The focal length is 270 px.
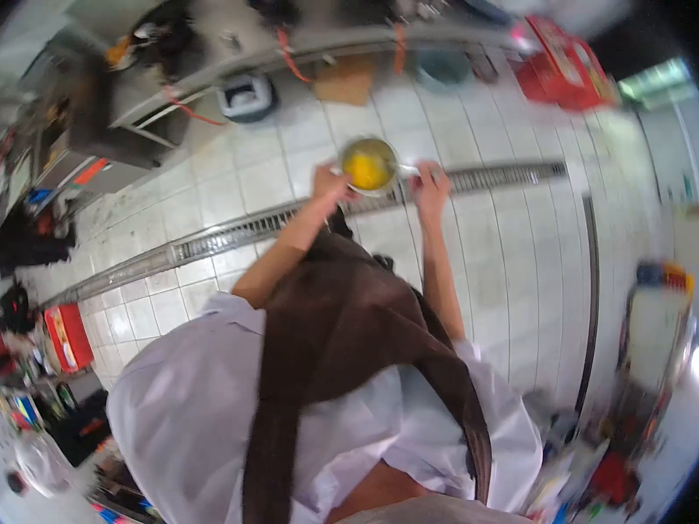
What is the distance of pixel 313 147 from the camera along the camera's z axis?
4.891 feet

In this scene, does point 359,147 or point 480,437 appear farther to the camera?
point 359,147

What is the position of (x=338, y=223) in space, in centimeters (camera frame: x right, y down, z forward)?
(-6.0, -22.3, 152.9)

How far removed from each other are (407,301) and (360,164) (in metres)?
0.375

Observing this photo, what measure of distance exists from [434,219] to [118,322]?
2294mm

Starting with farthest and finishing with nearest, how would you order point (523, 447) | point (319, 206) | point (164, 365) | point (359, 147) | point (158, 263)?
point (158, 263)
point (359, 147)
point (319, 206)
point (523, 447)
point (164, 365)

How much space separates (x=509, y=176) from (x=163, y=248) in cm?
239.6

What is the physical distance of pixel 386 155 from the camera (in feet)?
1.824

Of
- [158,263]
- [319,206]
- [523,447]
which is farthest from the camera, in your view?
[158,263]

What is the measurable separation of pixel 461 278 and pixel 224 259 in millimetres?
1460

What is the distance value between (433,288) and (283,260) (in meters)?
0.273

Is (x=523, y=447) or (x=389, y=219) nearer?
(x=523, y=447)

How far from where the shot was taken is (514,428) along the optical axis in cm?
17.8

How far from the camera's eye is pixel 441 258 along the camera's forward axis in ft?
1.603

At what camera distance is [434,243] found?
0.493 metres

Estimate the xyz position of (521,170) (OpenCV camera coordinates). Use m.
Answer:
(1.229, -0.650, 1.541)

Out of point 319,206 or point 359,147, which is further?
point 359,147

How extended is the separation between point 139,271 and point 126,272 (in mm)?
175

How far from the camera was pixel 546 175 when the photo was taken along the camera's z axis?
5.042 ft

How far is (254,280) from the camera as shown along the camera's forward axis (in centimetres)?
40.8

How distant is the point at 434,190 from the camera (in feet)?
1.616

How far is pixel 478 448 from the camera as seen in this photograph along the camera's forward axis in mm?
159

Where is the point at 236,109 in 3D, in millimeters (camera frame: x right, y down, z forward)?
(-570, -804, 1151)
